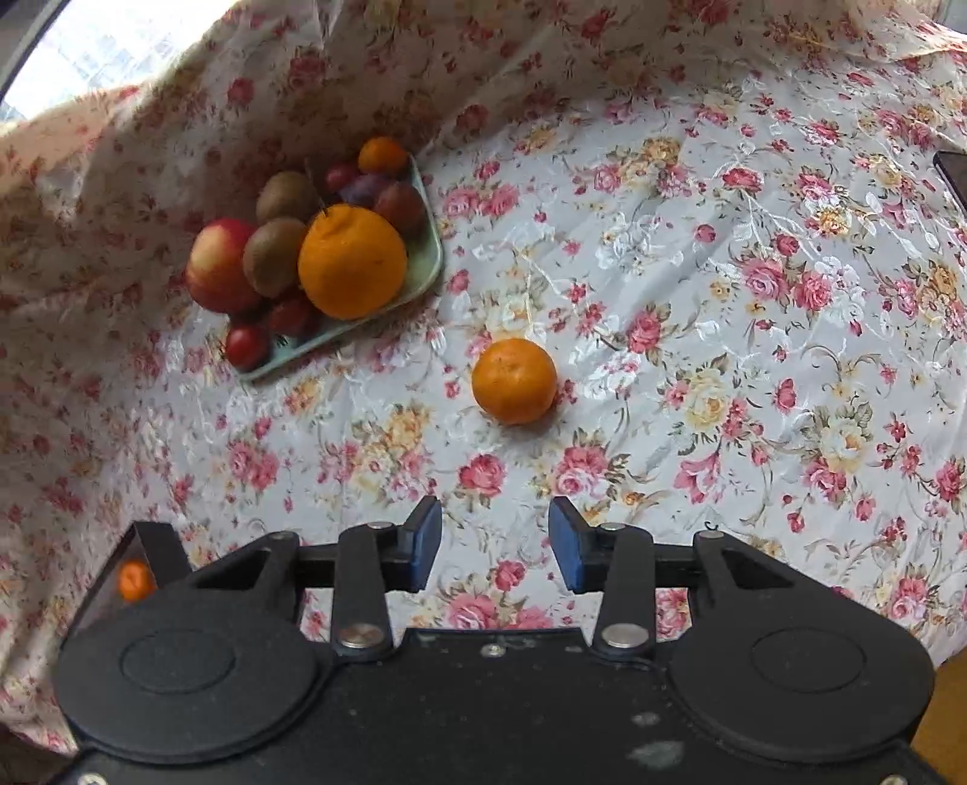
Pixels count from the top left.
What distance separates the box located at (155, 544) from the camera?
approx. 26.0 cm

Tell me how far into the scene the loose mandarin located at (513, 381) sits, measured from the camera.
approx. 21.3 cm

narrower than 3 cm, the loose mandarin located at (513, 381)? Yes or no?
no

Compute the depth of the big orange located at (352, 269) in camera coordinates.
approx. 23.3 cm

